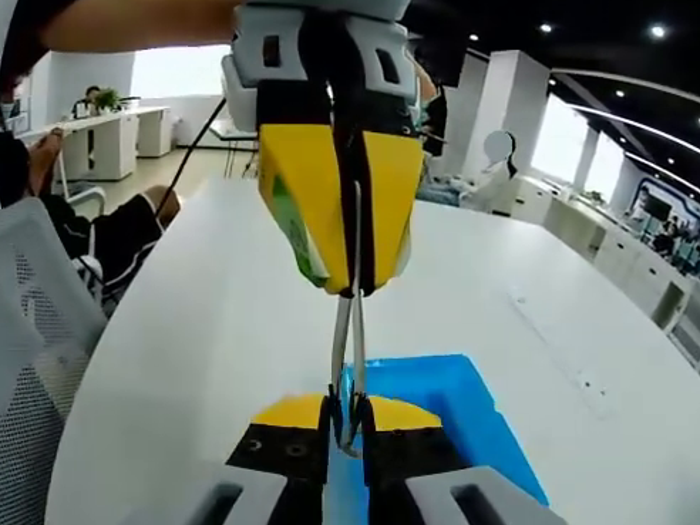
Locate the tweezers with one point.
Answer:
[345,326]

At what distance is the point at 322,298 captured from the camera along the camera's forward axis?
37.5 cm

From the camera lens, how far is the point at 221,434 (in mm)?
191

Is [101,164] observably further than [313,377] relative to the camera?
Yes

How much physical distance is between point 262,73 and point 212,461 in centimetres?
23.8

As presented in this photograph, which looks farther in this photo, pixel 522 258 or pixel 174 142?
pixel 174 142

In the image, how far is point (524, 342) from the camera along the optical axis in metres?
0.37

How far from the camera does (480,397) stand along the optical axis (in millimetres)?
221

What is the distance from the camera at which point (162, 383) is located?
0.697 ft

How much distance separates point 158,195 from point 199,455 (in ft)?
2.95

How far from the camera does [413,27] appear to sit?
342.6 cm

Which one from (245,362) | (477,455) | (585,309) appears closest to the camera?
(477,455)

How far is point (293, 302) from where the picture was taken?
0.35 m

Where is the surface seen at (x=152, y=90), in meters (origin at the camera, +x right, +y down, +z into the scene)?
(-2.927, -2.558, 3.218)

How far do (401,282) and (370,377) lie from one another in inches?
9.18

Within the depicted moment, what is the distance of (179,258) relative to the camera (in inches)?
14.83

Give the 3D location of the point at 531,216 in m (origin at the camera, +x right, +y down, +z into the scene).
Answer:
(2.063, -0.517, 2.956)

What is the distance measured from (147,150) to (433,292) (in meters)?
4.22
